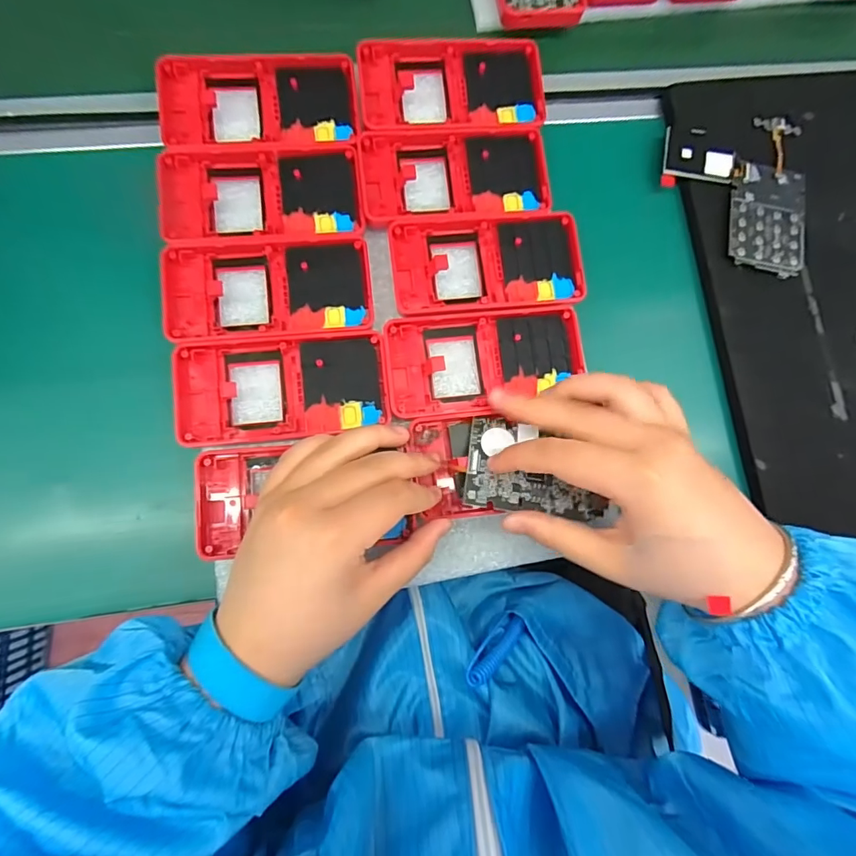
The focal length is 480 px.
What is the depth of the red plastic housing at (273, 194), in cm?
30.1
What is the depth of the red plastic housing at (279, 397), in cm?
28.5
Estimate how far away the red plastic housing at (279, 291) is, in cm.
29.4
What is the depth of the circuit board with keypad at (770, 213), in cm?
33.1
